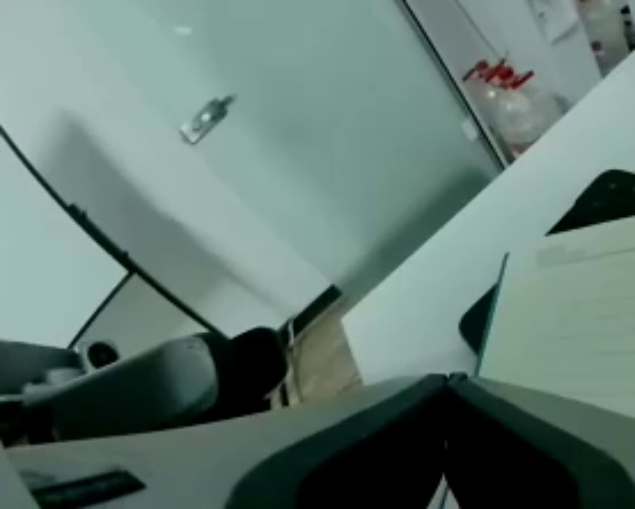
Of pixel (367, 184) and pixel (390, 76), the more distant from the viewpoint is pixel (367, 184).
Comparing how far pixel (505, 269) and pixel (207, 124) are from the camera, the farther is pixel (207, 124).
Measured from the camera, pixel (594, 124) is 20.8 cm away.
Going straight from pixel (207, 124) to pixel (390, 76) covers 66.1 cm.
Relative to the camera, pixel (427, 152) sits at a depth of 127.3 cm.
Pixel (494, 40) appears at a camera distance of 125.3 cm.
